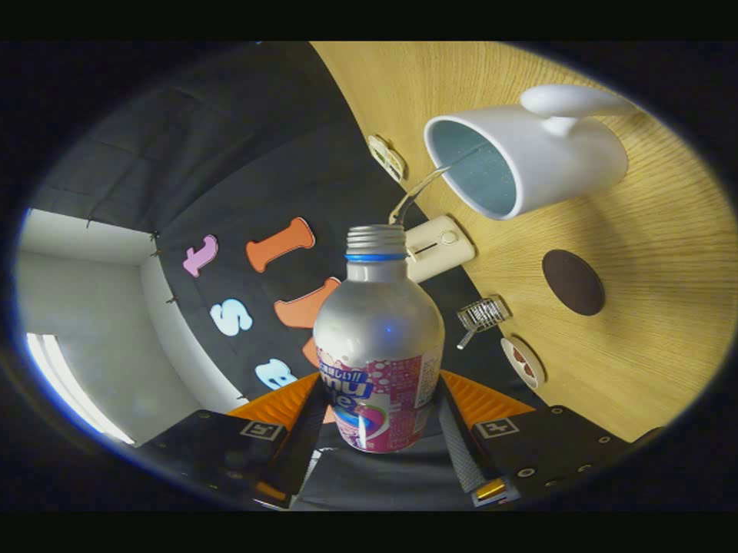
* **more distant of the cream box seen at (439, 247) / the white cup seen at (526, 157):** cream box
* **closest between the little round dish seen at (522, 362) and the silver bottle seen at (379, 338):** silver bottle
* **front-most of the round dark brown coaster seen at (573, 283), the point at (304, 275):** round dark brown coaster seen at (573, 283)
